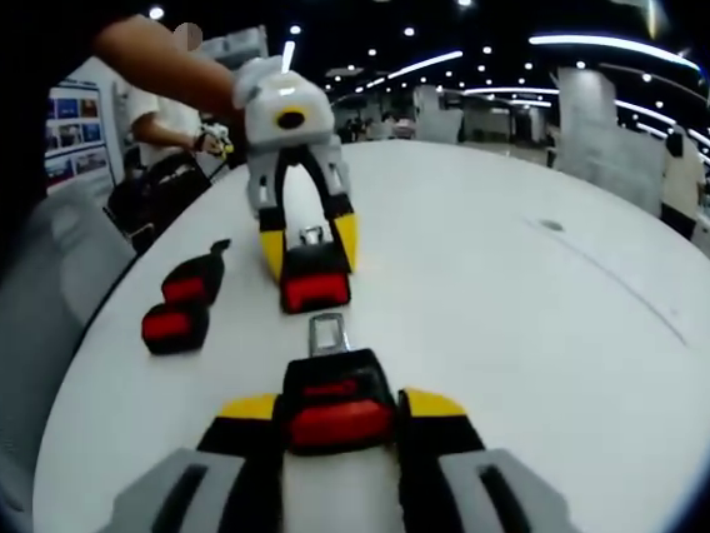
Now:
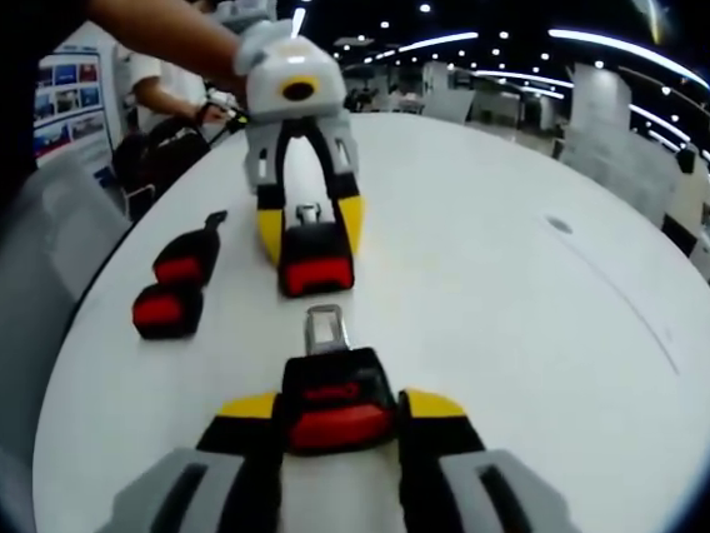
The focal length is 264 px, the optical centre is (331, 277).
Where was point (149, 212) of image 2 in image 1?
[157, 239]
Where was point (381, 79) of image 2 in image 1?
[374, 108]
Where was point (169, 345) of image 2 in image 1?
[176, 359]
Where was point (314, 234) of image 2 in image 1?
[313, 252]
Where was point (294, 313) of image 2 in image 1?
[296, 325]
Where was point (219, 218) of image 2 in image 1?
[223, 245]
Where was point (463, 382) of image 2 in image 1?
[463, 377]
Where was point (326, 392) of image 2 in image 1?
[325, 387]
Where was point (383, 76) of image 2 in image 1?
[375, 105]
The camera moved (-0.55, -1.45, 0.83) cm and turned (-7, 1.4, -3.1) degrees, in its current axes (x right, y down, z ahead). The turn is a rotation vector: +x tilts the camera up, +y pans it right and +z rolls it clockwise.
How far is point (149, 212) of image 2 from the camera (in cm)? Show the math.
In image 1: (157, 239)
Lens distortion: too large to triangulate
Depth ≈ 38.9 cm
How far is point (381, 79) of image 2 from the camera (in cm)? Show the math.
In image 1: (374, 108)
Lens distortion: too large to triangulate
Depth ≈ 462.8 cm
